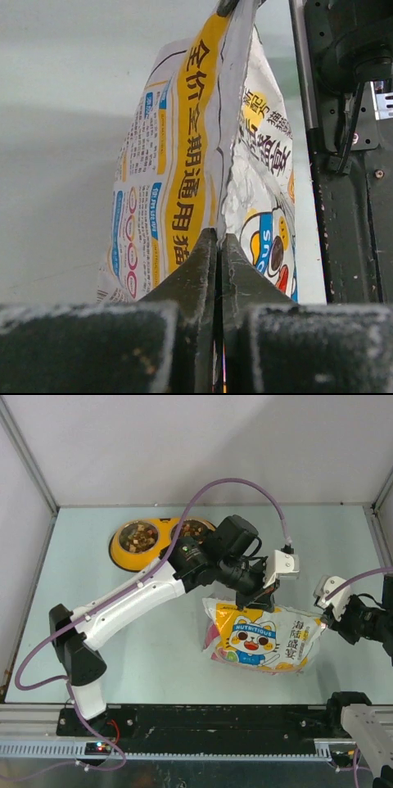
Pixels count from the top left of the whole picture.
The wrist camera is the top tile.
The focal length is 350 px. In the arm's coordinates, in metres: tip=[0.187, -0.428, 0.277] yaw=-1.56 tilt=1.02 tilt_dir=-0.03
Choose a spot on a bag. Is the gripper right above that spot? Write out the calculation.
Bag: pixel (204, 156)
Spot straight below the gripper: (206, 242)
Offset right in the picture ~ -0.007 m
Offset up in the picture ~ 0.038 m
Picture right, in the arm's axes = (cos(yaw), sin(yaw)) = (cos(-1.56), sin(-1.56)) = (0.011, -1.000)
Picture up, in the arm's axes = (-sin(yaw), cos(yaw)) = (1.000, 0.011)
Move = offset right * picture right + offset up * picture up = -0.007 * (0.011, -1.000) + 0.038 * (1.000, 0.011) = (0.038, 0.007) m
Target = tip + move = (0.187, -0.428) + (0.038, 0.007) = (0.225, -0.421) m
Distance to move = sqrt(0.038**2 + 0.007**2) = 0.039 m
Lined up (within 0.02 m)? 0.039 >= 0.02, so no
